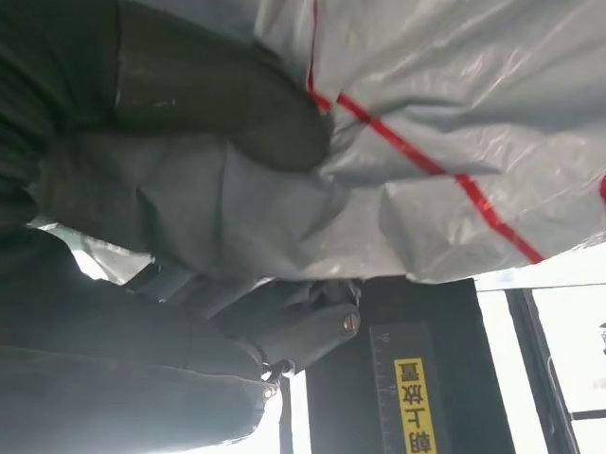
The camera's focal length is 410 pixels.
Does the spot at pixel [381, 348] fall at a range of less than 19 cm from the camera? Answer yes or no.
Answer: No.
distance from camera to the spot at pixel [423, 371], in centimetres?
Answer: Approximately 31.4 cm.
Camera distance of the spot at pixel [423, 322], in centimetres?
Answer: 33.2 cm, roughly.
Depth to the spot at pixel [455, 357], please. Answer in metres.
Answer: Roughly 0.318 m.
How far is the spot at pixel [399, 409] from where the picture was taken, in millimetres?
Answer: Somewhere near 303 mm.
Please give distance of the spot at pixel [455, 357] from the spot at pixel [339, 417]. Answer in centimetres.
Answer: Around 10.4 cm.
